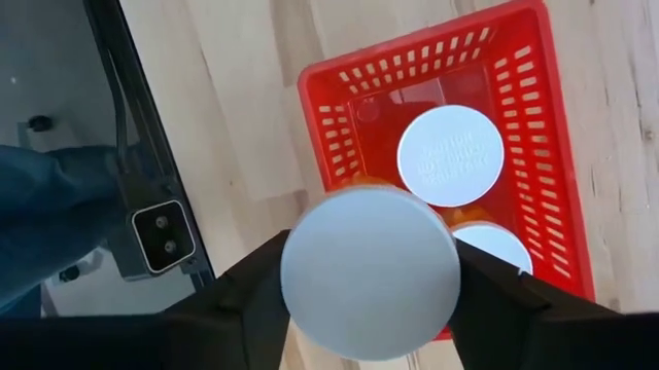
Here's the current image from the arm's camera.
Question: Depth-wise, how much farther is point <504, 216> than the pill bottle at <372, 272>? [m] Round it. Number only.
Answer: 0.12

Question: Which is farther away in this picture, point <455, 60> or point <198, 122>?
Answer: point <198, 122>

Question: is point <96, 71> closer than 0.16 m to the camera
Answer: No.

Question: how far between the pill bottle at <372, 272> and point <455, 60>
[m] Round it. Number only.
Answer: 0.14

Question: Say the depth of point <325, 124>. [m] Round it. Number only.
Answer: 0.17

